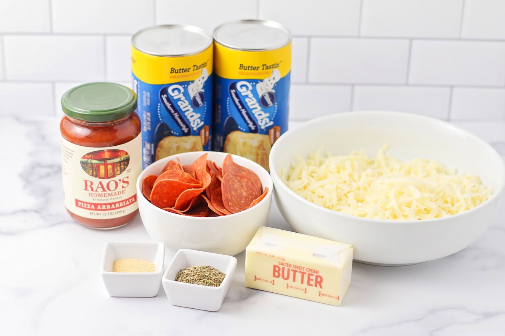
### How wide does the hand have to open to take the refrigerated biscuit can near (250, 86)? [meters] Return JSON.
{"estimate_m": 0.069}

### Teleop here, how wide is the pizza sauce jar near (101, 154) so I can set the jaws? [meters] Return JSON.
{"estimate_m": 0.069}

### What does the white bowl of pepperoni near (203, 201) measure across? [meters] Return JSON.
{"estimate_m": 0.115}

### Longest side of the shredded mozzarella cheese near (384, 185) — how long? [meters] Return JSON.
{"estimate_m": 0.188}

### Could you tell me how long the pizza sauce jar near (101, 154) is in the real world? [meters] Return JSON.
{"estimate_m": 0.126}

### depth of the pizza sauce jar near (101, 154)
[meters] Return JSON.
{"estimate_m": 0.796}

